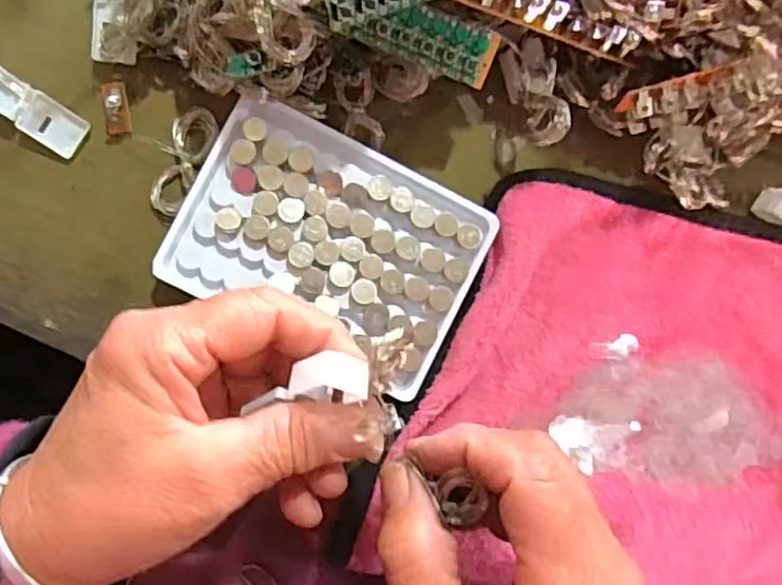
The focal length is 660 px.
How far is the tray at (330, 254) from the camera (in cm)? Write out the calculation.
Edge pixels: (190, 185), (457, 316)
Real size ≈ 13.4 cm
Size in the image = √((457 − 190)² + (316 − 185)²) = 297 px
Depth = focal length × real size ÷ size in the image = 660 × 13.4 ÷ 297 = 29.8 cm
